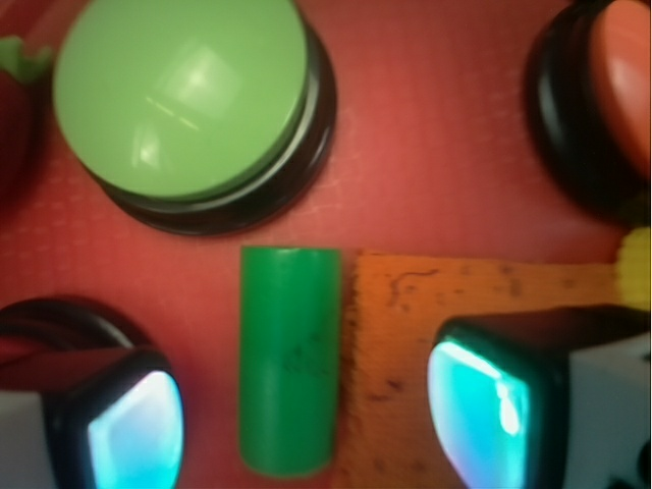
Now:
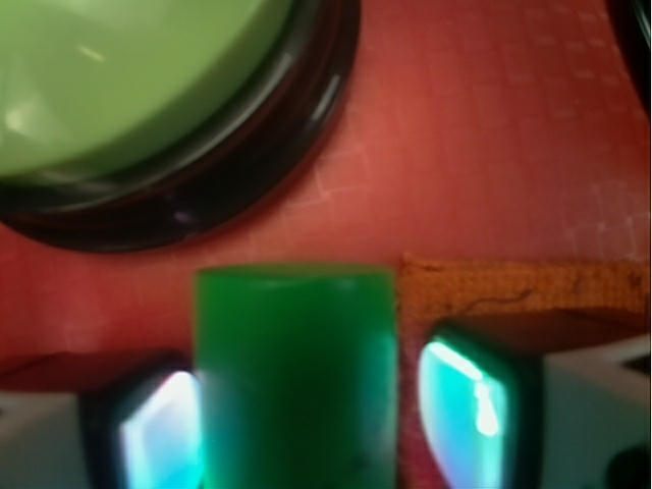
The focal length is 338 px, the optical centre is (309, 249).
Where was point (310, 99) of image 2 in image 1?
[307, 158]
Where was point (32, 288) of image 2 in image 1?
[135, 255]
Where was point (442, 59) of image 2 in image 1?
[387, 132]
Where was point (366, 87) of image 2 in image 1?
[341, 147]
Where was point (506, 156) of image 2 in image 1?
[422, 191]
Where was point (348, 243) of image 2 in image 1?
[326, 237]
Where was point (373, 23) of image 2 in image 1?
[348, 109]
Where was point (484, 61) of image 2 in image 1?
[413, 133]
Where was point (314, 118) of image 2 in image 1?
[309, 167]
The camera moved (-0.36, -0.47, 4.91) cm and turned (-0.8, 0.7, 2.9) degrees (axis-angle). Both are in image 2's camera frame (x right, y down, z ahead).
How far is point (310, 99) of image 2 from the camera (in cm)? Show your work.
Match in image 1: (307, 158)
Lens distortion: small
Corrected for the turn = (307, 158) rotated by (0.8, -0.7, -2.9) degrees = (298, 153)
Parallax in y = 153 - 99 = 54 px
Pixels from centre = 153 - 249 = -96 px
Depth = (focal length * move down - pixels from centre * move ahead) / parallax = (338 * (-0.47) - (-96) * 4.91) / 54 = (-158.86 - (-471.36)) / 54 = 312.5 / 54 = 5.8 cm
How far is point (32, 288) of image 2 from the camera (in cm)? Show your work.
Match in image 1: (135, 255)
Lens distortion: too large to triangulate
Estimated depth ~ 6.8 cm
